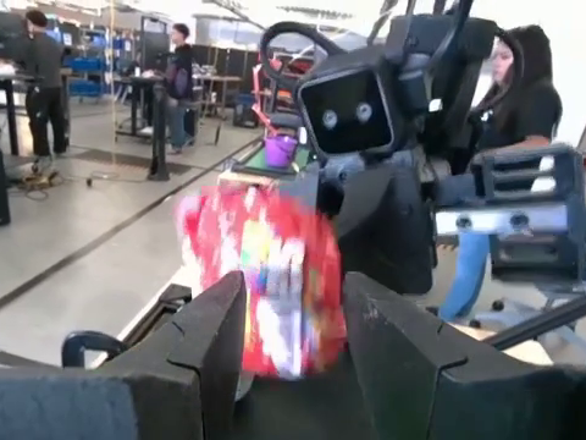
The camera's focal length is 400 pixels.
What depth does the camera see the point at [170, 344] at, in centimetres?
Close to 6.4 cm.

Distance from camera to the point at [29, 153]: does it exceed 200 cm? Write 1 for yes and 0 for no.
1

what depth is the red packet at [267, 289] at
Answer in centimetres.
13.3 cm, roughly.

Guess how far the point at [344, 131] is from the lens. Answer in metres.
The depth is 0.207 m.

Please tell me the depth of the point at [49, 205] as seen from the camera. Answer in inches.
Approximately 129.6 in.

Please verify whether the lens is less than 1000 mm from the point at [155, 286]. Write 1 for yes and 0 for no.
0

